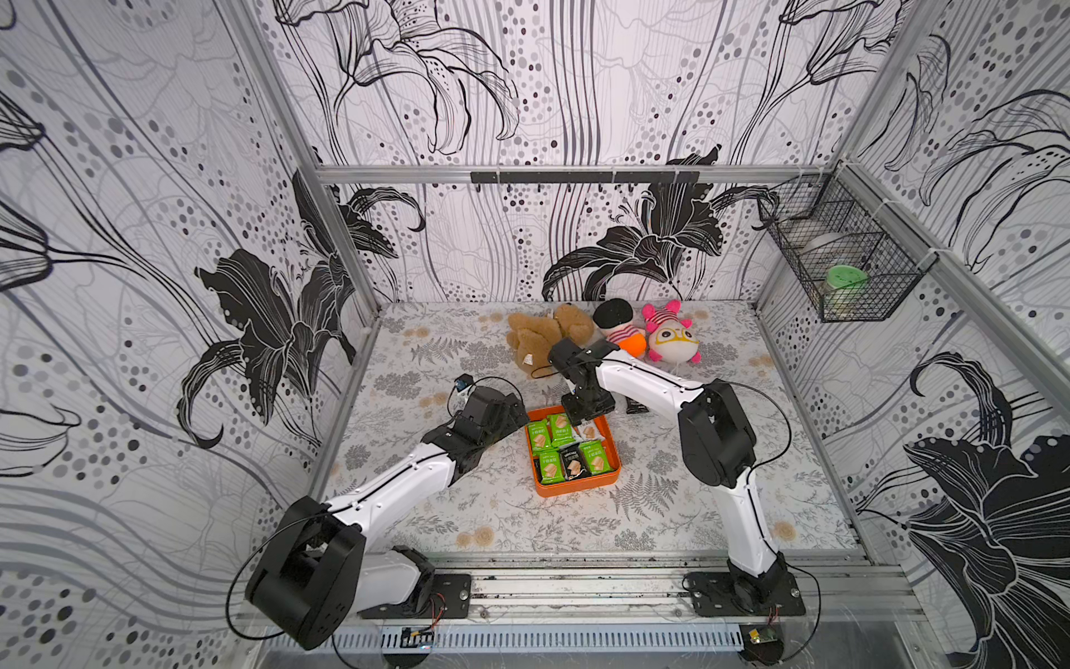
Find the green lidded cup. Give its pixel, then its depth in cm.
(842, 299), 83.3 cm
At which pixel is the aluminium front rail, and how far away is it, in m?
(570, 585), 0.768 m
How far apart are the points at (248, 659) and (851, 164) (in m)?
1.516
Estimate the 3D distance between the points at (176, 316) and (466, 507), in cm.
60.0
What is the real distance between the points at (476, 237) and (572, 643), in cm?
92.1
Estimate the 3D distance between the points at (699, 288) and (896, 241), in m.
0.516
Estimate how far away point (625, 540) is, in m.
0.818
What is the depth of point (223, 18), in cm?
69.2
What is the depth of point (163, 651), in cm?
60.1
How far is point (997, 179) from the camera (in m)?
0.620
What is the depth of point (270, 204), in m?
0.814
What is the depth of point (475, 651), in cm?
70.5
